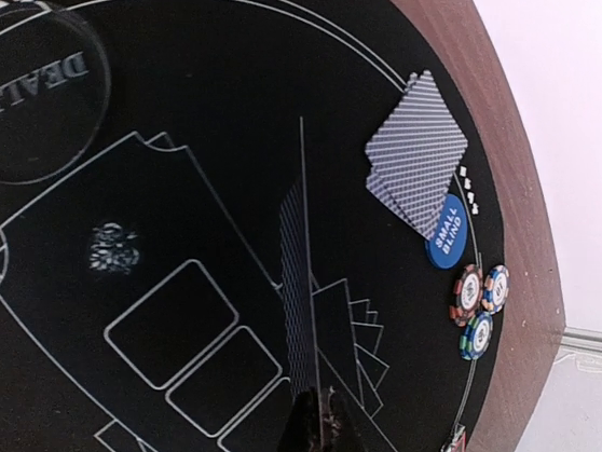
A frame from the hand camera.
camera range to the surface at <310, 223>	16.3 cm
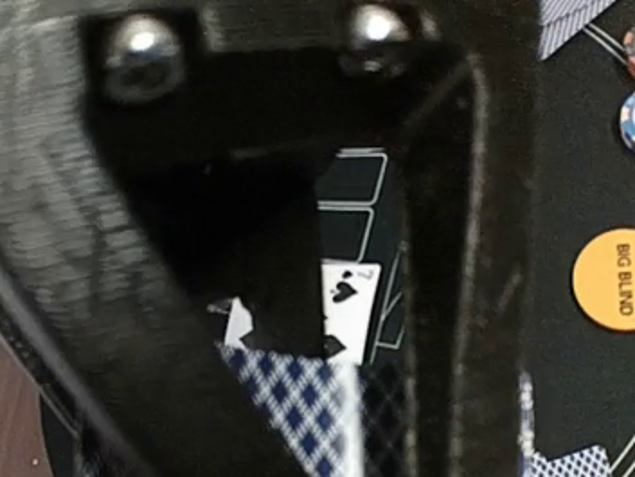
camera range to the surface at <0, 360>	44.2 cm
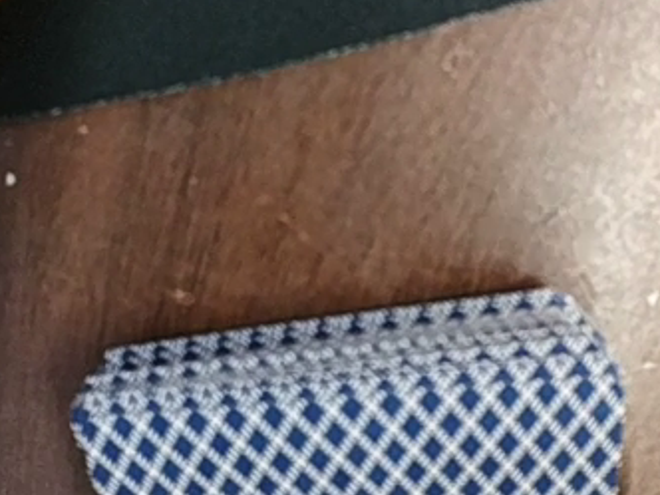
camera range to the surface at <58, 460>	9.5 cm
